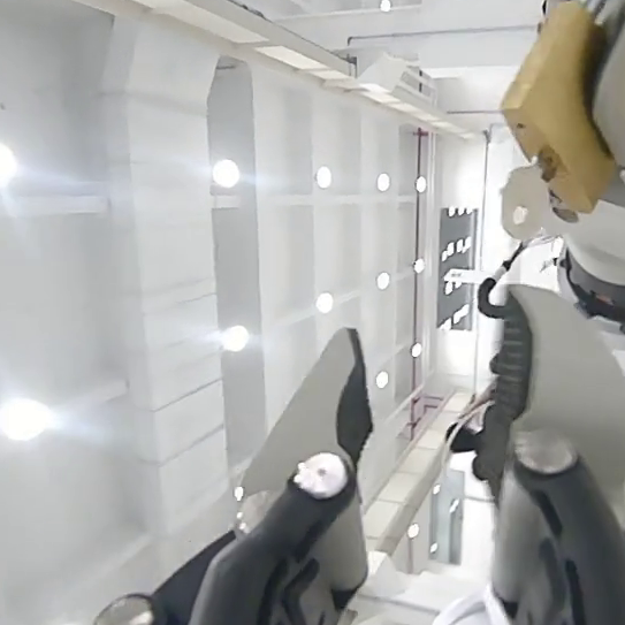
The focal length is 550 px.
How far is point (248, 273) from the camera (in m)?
4.38
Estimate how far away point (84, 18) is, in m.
3.15
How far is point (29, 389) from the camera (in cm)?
309.0
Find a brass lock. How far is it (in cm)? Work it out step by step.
Pixel: (545, 106)
Endpoints: (547, 15), (564, 205)
Size in the image = sqrt((564 - 547)**2 + (205 - 15)**2) = 191 px
Real size ~ 4.8 cm
Distance from the camera = focal length * real size / size in the image = 550 * 4.8 / 191 = 13.8 cm
